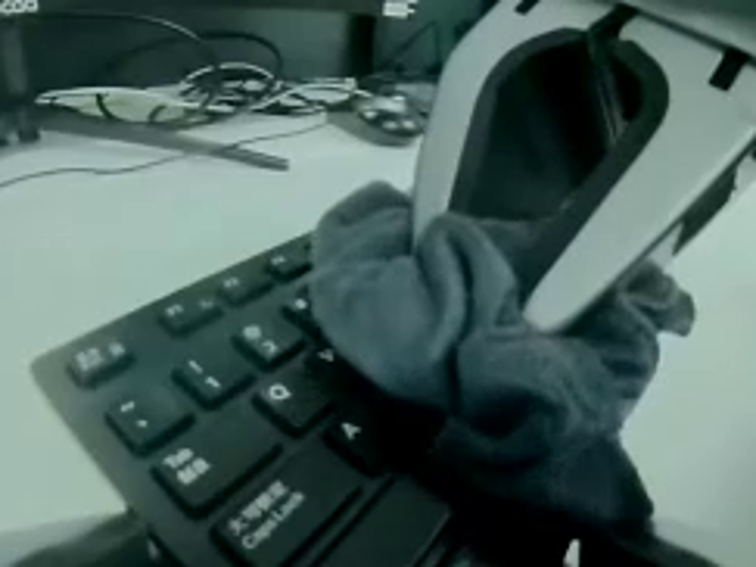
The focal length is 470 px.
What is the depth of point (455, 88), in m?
0.140
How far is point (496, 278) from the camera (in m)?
0.102
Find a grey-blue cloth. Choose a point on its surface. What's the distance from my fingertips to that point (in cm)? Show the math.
Where the fingertips would meet: pixel (408, 510), depth ≈ 11.0 cm
Grey-blue cloth: pixel (427, 325), depth ≈ 10.2 cm
Ahead = object depth - fingertip depth = 10.2 - 11.0 = -0.8 cm
Right of the fingertips ≈ 0.3 cm
Down from the fingertips ≈ -4.7 cm
Distance = √(ahead² + right² + down²) = √((-0.8)² + 0.3² + (-4.7)²) = 4.8 cm
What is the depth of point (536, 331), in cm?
10.1
